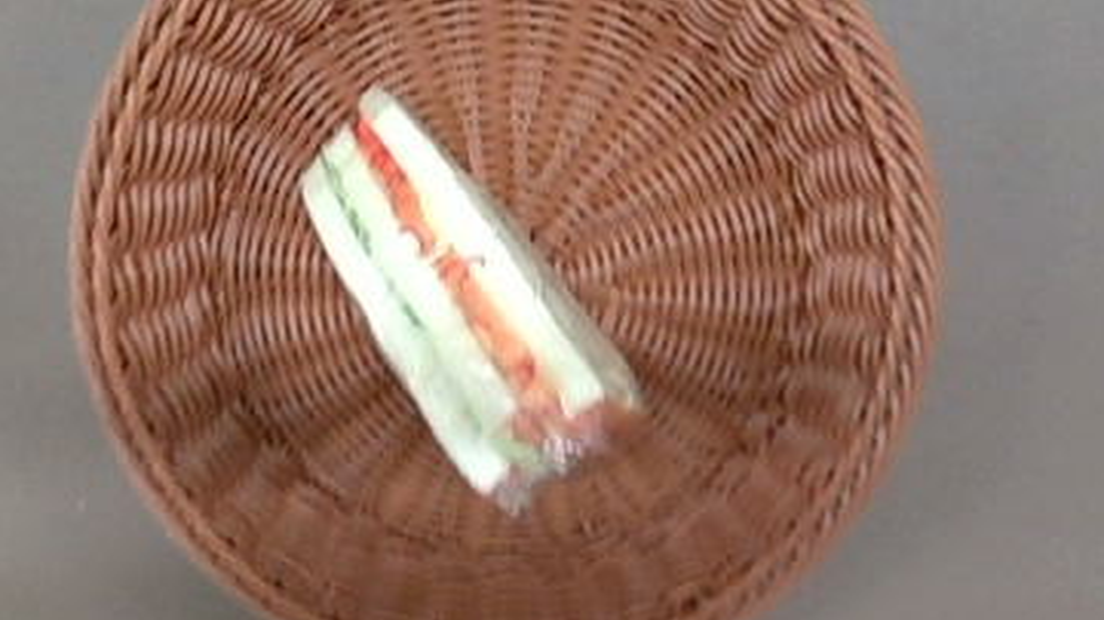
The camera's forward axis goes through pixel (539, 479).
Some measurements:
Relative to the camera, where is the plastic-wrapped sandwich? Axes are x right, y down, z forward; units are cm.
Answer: (-0.6, -2.7, 34.3)
